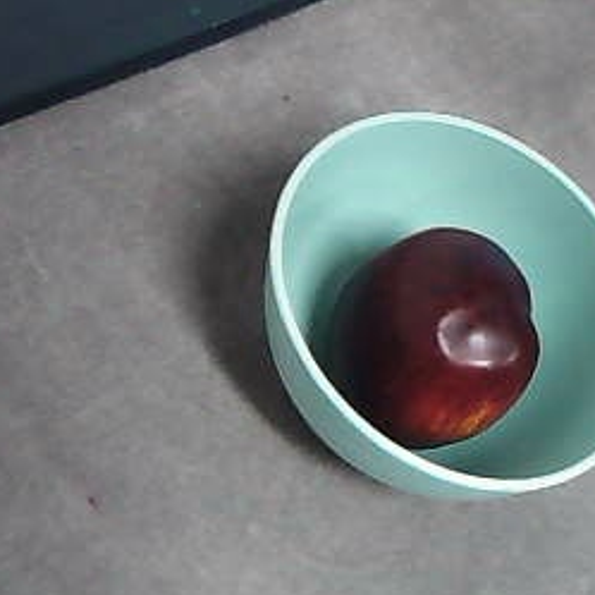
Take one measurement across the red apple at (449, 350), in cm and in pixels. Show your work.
True size ≈ 5.9 cm
Opposite edges: (366, 267), (508, 408)
Size in pixels = sqrt((508 - 366)^2 + (408 - 267)^2) = 200 px
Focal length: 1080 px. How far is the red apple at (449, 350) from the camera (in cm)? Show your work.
Distance = focal length * true size / size in pixels = 1080 * 5.9 / 200 = 31.9 cm
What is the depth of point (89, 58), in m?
0.34
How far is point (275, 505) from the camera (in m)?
0.32
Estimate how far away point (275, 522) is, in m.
0.32
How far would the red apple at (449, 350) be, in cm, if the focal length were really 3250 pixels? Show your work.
Distance = focal length * true size / size in pixels = 3250 * 5.9 / 200 = 95.9 cm
